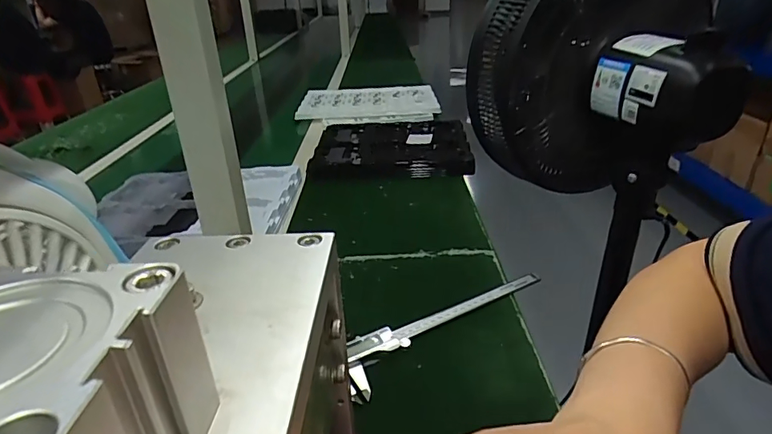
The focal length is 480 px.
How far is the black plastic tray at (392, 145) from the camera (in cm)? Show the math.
Opposite edges: (309, 162), (473, 155)
True size: about 36.2 cm
Size in the image = sqrt((473 - 309)^2 + (162 - 155)^2) = 164 px
Distance = focal length * true size / size in the image = 480 * 36.2 / 164 = 106.0 cm
